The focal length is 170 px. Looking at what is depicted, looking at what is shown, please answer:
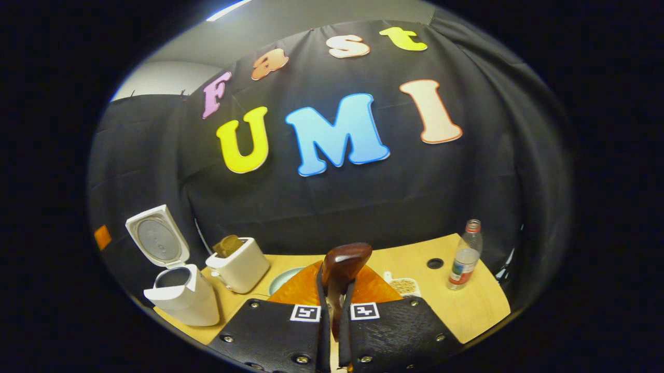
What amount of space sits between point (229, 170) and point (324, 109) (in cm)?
53.6

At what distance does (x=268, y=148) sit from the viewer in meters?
0.626

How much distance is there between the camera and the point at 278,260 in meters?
0.621

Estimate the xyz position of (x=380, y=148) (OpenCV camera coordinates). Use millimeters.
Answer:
(163, -159, 542)

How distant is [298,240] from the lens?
67.7cm

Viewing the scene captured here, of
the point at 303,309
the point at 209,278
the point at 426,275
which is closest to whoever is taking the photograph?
the point at 303,309

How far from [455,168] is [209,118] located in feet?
3.920

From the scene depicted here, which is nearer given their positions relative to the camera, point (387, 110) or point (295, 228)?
point (387, 110)

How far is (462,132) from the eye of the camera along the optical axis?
447mm

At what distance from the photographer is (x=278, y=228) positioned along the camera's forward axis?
68.5 cm

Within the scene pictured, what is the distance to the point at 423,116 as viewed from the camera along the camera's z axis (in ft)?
1.567

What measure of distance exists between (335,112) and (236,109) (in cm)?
49.9

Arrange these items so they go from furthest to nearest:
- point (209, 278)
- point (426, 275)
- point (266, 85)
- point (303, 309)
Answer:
point (266, 85)
point (209, 278)
point (426, 275)
point (303, 309)

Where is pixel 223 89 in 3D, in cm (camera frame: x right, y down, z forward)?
(-61.2, -63.2, 60.6)

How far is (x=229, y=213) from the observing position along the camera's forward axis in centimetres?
73.1

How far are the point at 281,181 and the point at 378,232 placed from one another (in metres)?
0.441

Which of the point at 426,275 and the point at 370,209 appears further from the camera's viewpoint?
the point at 370,209

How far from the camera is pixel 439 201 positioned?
1.713 feet

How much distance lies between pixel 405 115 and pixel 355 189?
360 mm

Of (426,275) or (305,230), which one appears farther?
(305,230)

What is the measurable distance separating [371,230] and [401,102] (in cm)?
55.4

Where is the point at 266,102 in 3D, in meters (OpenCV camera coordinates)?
(-0.292, -0.433, 0.590)

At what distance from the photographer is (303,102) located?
567 millimetres
